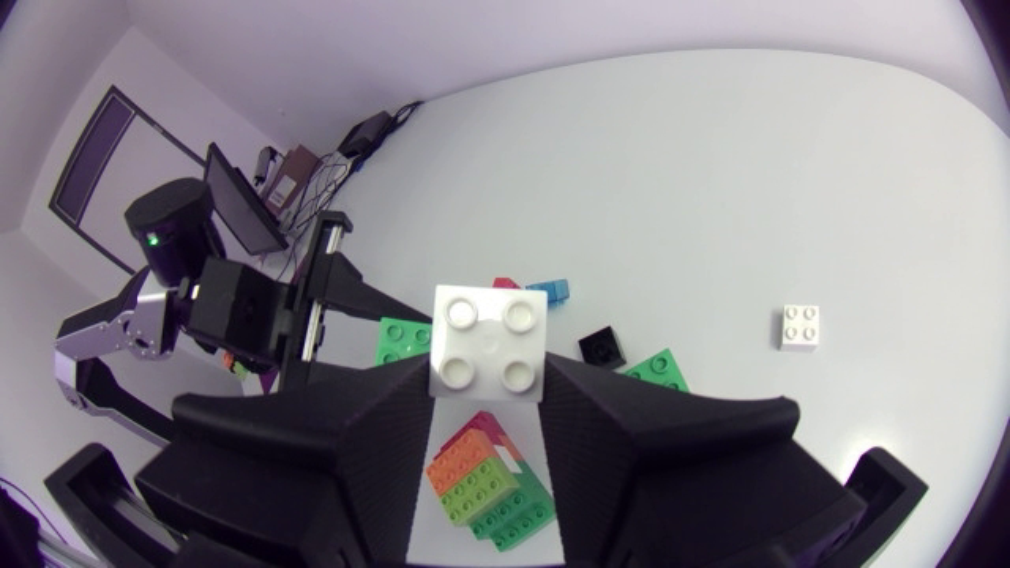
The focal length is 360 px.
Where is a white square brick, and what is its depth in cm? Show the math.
Position in the image: (490, 322)
Opposite edges: (431, 341), (545, 347)
Size in the image = sqrt((545 - 431)^2 + (347 - 341)^2) = 114 px
True size ≈ 3.1 cm
Depth = focal length * true size / size in the image = 360 * 3.1 / 114 = 9.8 cm
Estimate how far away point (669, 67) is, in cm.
42.7
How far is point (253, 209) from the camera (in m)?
0.81
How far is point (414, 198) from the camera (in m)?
0.67
